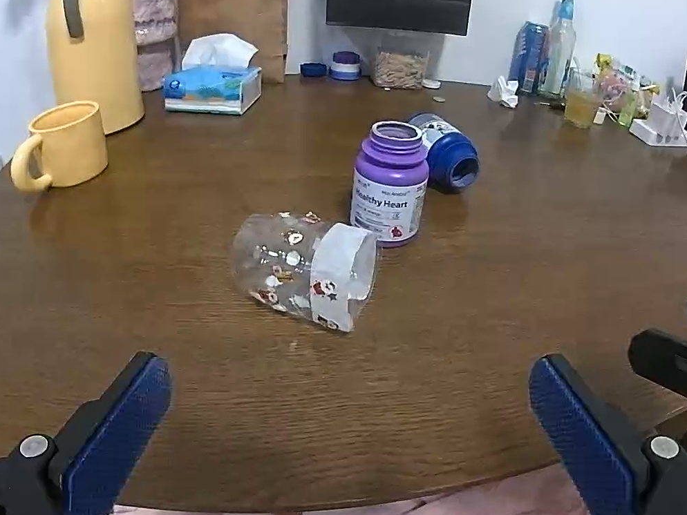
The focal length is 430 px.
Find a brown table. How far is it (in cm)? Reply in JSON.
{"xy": [420, 366], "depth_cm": 27.2}
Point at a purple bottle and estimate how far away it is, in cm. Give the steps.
Position in the image: (390, 185)
Opposite edges: (379, 245), (400, 121)
Size in the image = √((400 − 379)² + (245 − 121)²) = 126 px
True size ≈ 10.7 cm
Distance = focal length × true size ÷ size in the image = 430 × 10.7 ÷ 126 = 36.5 cm
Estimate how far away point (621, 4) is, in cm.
75.4
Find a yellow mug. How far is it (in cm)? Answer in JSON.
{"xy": [63, 146], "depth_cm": 39.3}
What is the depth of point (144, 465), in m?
0.195
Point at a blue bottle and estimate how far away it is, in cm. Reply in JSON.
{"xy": [442, 151], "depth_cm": 43.3}
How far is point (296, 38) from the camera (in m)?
0.781
